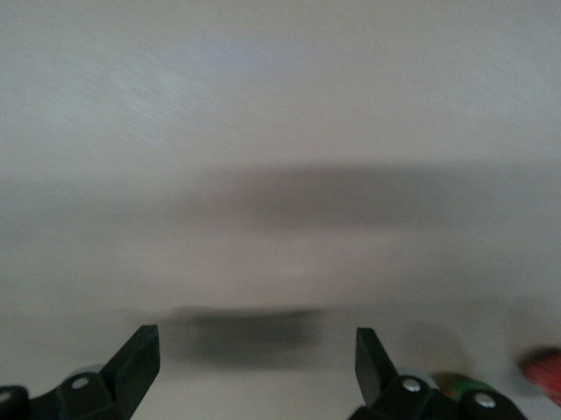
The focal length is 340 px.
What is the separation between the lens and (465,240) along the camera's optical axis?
16.5 cm

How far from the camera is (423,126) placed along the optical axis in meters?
0.153

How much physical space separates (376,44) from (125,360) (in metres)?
0.161

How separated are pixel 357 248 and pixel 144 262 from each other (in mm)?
104

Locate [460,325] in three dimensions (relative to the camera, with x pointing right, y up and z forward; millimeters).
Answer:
(92, -59, 174)

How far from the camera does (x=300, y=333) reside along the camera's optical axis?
174 millimetres

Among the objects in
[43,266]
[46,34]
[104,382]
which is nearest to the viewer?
[104,382]

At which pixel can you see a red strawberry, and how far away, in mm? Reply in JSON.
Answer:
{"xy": [545, 362], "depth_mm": 174}

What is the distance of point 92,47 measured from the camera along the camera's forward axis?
0.474 ft

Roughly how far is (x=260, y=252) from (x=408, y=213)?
0.240ft

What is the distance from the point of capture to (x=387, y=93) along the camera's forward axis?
150 millimetres

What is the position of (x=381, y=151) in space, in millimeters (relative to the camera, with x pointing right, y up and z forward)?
(45, 27, 156)

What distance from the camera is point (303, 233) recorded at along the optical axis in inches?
6.41

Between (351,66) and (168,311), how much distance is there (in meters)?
0.146

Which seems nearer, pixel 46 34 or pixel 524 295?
pixel 46 34

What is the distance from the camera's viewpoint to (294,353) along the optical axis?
6.94 inches

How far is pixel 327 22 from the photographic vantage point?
14.4cm

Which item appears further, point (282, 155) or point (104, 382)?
point (282, 155)
